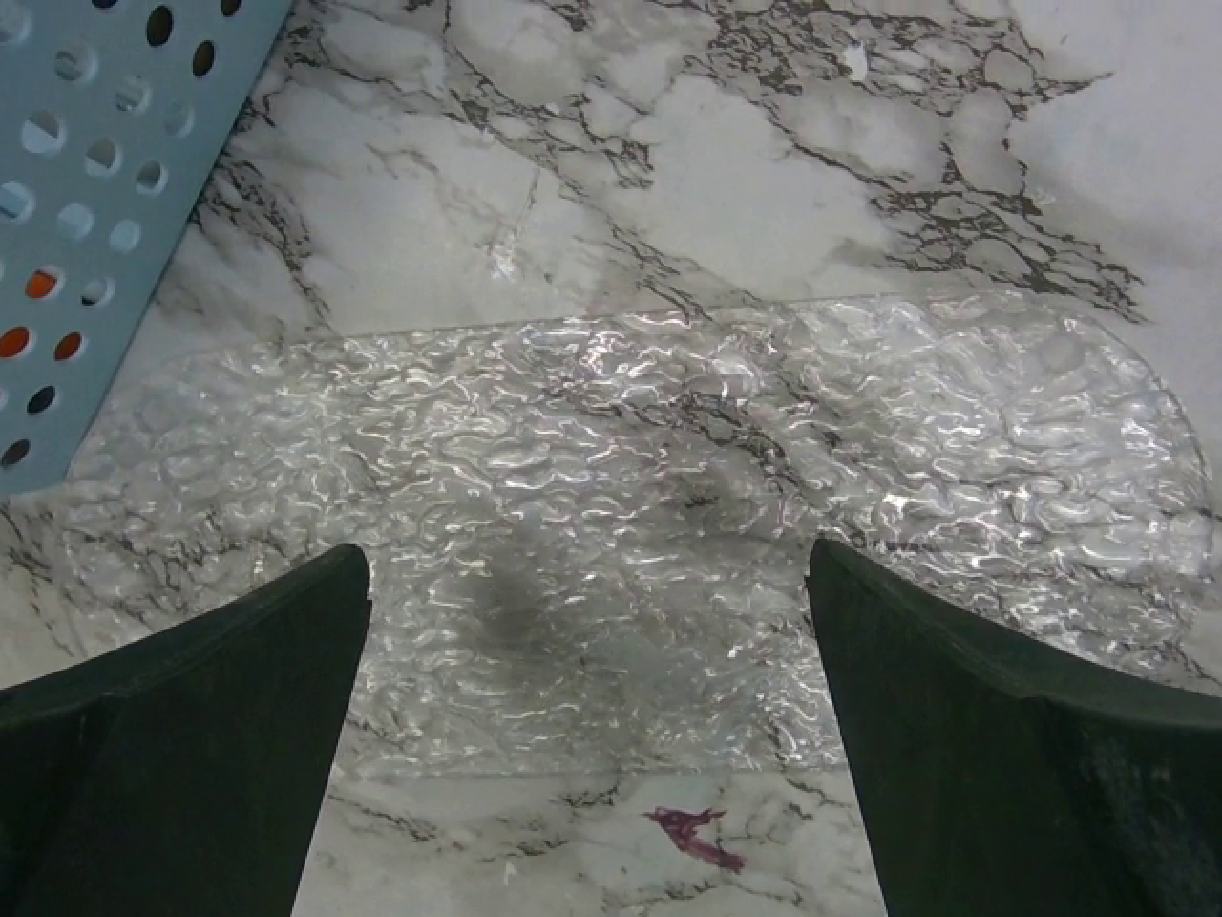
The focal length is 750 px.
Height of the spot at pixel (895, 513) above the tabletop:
0.00 m
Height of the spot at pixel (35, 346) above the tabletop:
0.03 m
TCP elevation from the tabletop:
0.04 m
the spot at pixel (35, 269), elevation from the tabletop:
0.04 m
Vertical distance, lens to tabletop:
0.19 m
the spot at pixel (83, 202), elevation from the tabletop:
0.04 m
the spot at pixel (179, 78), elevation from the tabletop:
0.03 m
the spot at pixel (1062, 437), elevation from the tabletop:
0.00 m
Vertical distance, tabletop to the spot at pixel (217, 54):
0.02 m
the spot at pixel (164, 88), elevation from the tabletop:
0.03 m
